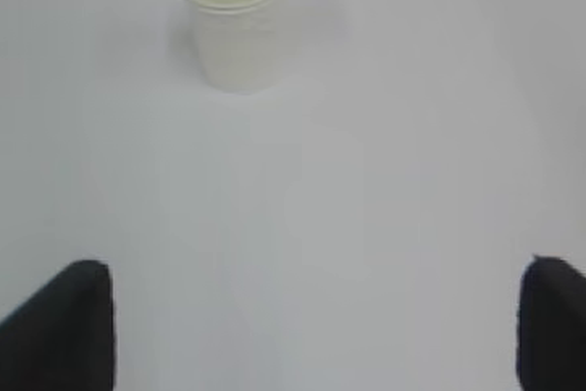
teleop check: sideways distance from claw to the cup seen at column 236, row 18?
Left by 4.6 cm
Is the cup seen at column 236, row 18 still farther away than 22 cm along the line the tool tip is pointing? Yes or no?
Yes
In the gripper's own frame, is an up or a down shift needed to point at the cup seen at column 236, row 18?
Down
